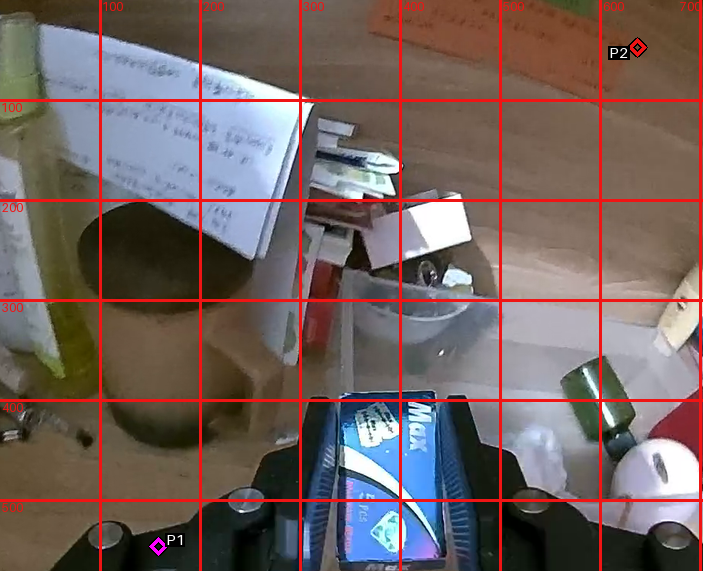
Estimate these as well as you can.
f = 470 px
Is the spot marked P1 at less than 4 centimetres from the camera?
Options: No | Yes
No
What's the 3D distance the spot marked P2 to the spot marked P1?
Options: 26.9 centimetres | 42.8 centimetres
42.8 centimetres
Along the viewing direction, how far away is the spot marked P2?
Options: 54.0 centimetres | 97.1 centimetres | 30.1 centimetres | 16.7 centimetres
30.1 centimetres
